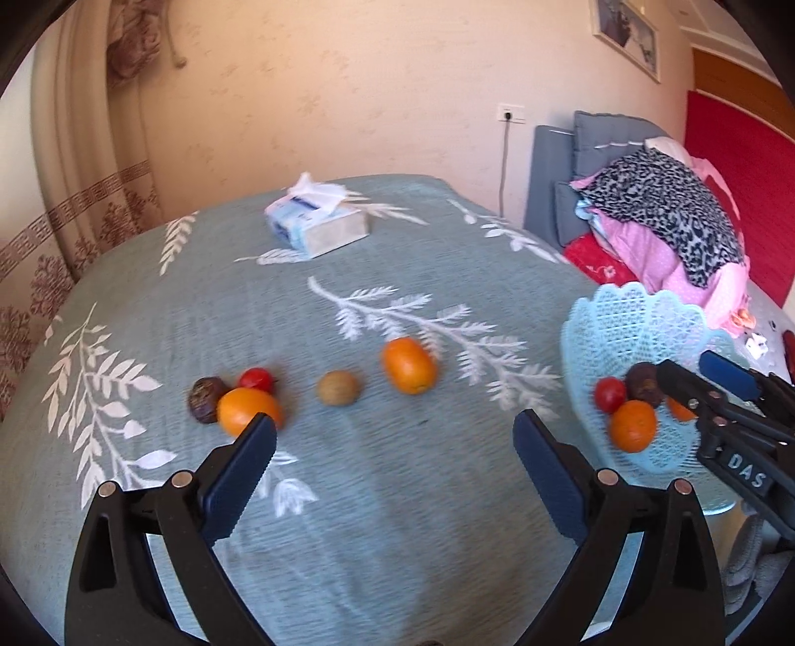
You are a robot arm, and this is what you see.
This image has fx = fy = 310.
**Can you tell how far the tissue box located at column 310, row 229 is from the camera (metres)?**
approximately 0.339 metres

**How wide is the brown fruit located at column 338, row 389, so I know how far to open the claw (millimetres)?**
approximately 32 millimetres

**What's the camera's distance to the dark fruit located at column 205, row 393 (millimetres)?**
approximately 191 millimetres

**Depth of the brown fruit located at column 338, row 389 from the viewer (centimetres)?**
approximately 20.3 centimetres

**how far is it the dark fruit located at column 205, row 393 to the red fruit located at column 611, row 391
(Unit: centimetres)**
approximately 30.0 centimetres

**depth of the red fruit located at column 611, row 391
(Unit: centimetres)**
approximately 18.2 centimetres

